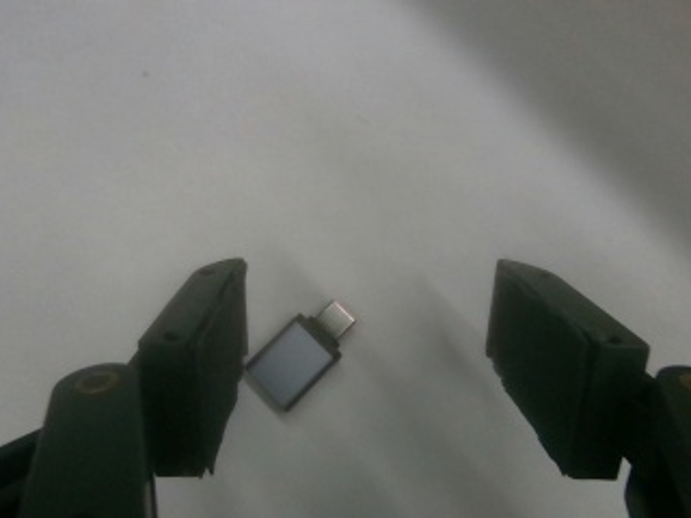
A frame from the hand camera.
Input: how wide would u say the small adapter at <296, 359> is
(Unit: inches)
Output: Looks like 0.5 inches.
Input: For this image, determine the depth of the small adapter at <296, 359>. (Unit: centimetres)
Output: Estimated at 11.0 centimetres.
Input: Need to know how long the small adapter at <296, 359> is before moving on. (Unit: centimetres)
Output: About 2.8 centimetres.
